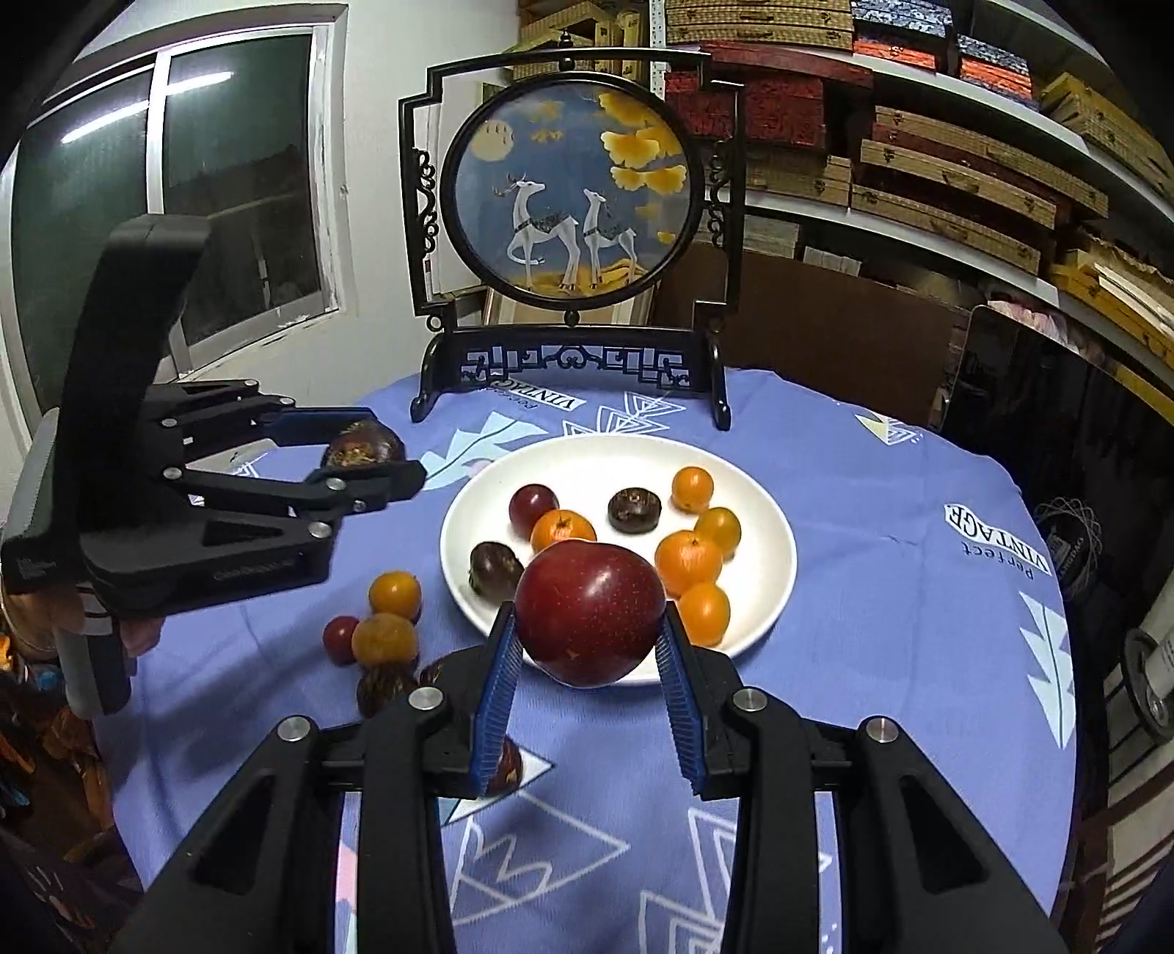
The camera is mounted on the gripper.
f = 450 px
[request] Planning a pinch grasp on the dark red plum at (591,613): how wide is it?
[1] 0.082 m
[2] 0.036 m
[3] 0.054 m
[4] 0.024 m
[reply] 2
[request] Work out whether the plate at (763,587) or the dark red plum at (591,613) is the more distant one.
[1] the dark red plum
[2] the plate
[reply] 2
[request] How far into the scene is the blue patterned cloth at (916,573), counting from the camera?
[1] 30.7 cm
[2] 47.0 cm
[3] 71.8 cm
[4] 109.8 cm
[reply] 1
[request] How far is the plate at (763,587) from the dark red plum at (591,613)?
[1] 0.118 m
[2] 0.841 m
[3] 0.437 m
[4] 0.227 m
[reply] 4
